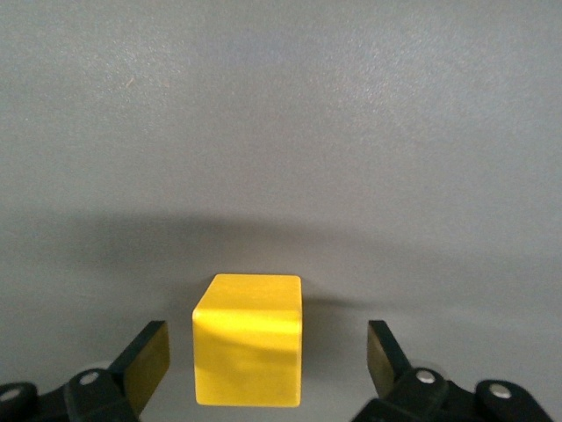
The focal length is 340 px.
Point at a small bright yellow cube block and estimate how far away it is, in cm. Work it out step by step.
Position in the image: (247, 316)
Edge pixels: (193, 340), (300, 340)
Apparent size = 300 - 193 = 107 px
True size ≈ 4.7 cm
Distance from the camera = focal length · true size / apparent size = 340 · 4.7 / 107 = 14.9 cm
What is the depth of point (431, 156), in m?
0.189
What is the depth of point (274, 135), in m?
0.188
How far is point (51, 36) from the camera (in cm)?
18.1
